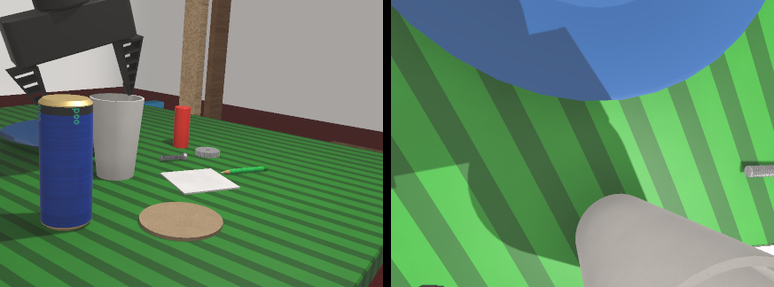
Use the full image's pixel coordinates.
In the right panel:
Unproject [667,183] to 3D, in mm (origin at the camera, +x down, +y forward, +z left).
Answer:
(26, 199, -54)

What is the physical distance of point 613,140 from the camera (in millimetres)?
189

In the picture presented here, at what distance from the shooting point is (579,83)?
0.536 ft

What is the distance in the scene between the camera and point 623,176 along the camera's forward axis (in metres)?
0.193

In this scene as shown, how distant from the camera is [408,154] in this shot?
6.65 inches

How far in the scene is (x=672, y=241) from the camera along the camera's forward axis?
0.102 meters

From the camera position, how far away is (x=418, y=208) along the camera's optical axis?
0.172 meters

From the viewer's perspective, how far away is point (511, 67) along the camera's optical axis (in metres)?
0.156

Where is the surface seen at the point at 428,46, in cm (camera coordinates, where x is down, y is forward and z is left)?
(-4.7, 16.6, 7.4)

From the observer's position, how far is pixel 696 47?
0.175 m

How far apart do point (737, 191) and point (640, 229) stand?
0.122 m

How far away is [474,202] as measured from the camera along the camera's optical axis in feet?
0.581

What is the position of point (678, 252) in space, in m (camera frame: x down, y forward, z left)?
(0.033, 0.093, -0.029)
